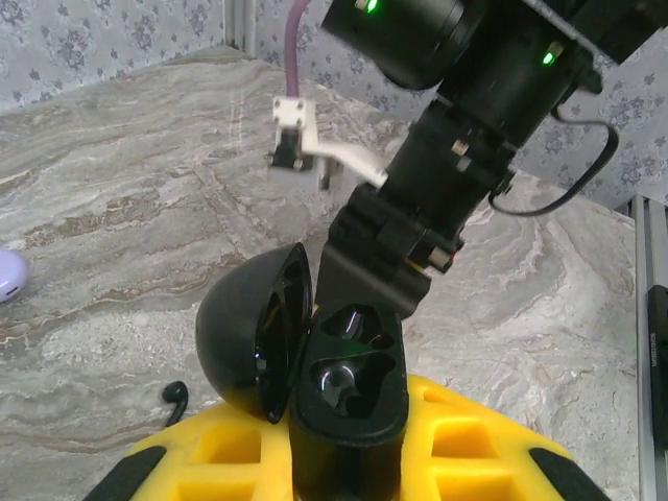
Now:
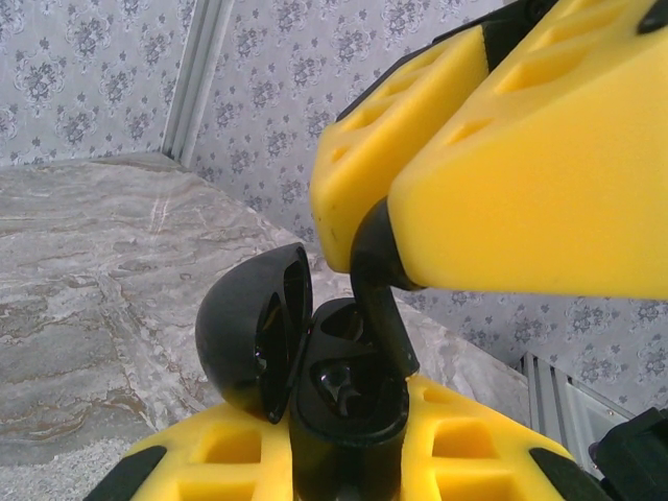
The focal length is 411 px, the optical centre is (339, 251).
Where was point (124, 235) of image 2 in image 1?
[207, 127]
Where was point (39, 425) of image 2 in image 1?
[175, 283]
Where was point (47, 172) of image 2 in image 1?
[130, 81]
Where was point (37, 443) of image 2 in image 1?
[177, 295]
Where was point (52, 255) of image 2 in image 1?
[152, 153]
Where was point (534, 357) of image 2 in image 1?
[645, 199]
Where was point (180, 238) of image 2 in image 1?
[257, 123]
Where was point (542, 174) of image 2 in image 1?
out of view
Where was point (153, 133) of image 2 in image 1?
[214, 24]
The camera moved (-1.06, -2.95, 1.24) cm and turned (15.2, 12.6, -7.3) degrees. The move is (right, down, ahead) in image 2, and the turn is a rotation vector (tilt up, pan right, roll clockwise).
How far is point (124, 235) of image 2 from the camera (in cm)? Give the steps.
In image 1: (207, 127)
Lens distortion: small
Without the rotation = (207, 127) rotated by (-15.2, -12.6, 7.3) degrees = (119, 211)
Disparity in y = 211 − 235 = -24 px
Pixels from centre = 211 − 251 = -40 px
Depth = (focal length × move down − pixels from centre × move ahead) ÷ disparity = (411 × (-2.95) − (-40) × 1.24) ÷ (-24) = (-1212.45 − (-49.6)) ÷ (-24) = -1162.85 ÷ (-24) = 48.5 cm
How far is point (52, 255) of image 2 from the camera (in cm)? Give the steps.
In image 1: (152, 153)
Lens distortion: small
Without the rotation = (152, 153) rotated by (-15.2, -12.6, 7.3) degrees = (48, 227)
Disparity in y = 227 − 255 = -28 px
Pixels from centre = 227 − 251 = -24 px
Depth = (focal length × move down − pixels from centre × move ahead) ÷ disparity = (411 × (-2.95) − (-24) × 1.24) ÷ (-28) = (-1212.45 − (-29.76)) ÷ (-28) = -1182.69 ÷ (-28) = 42.2 cm
